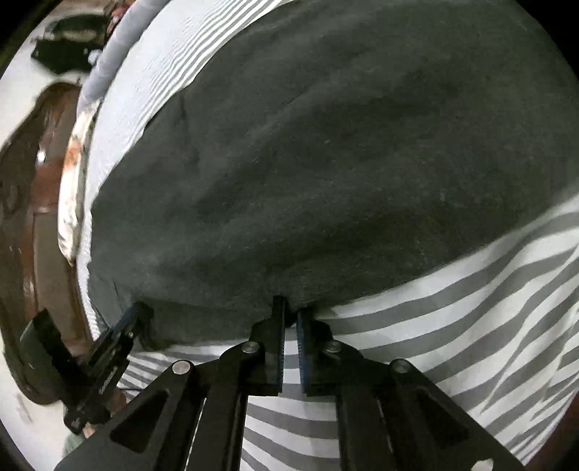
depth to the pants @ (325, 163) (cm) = 9
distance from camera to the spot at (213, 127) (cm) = 12
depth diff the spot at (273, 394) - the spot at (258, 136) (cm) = -4
